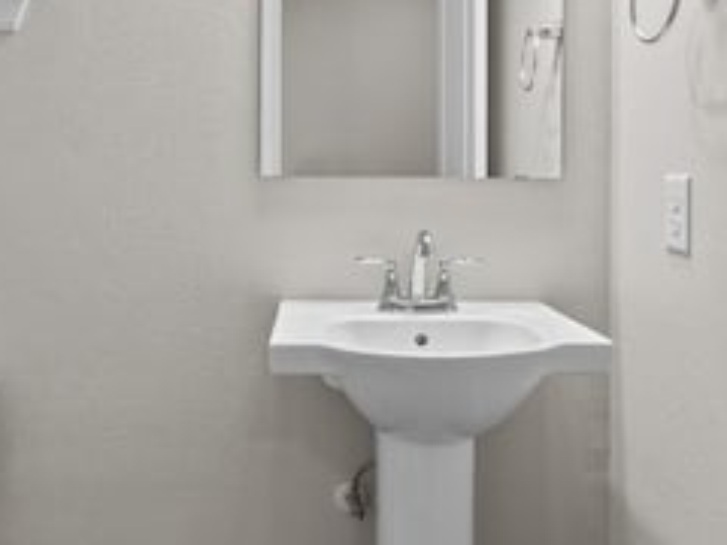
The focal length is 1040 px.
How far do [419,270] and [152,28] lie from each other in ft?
2.26

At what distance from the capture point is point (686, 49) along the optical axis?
1611 mm

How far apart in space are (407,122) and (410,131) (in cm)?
2

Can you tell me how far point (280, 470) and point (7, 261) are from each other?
0.66m

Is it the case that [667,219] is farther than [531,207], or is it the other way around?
[531,207]

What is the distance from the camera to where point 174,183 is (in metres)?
1.99

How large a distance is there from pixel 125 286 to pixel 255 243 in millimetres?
265

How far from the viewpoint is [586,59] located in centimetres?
202

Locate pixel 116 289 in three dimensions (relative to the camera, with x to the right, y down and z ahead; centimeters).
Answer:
(-48, 3, 201)

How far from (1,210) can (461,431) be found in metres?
0.98

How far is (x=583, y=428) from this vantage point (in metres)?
2.09

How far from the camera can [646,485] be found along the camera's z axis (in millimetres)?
1869

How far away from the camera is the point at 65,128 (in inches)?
77.4

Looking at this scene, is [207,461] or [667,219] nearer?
[667,219]

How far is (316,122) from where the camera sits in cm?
200

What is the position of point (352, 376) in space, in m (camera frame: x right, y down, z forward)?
(-0.02, 0.15, 1.58)

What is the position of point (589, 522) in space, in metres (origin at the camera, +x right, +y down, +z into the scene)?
(0.44, 0.48, 2.11)

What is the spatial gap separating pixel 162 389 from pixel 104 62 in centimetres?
64

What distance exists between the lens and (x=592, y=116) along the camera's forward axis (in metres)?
2.03

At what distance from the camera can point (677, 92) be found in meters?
1.66
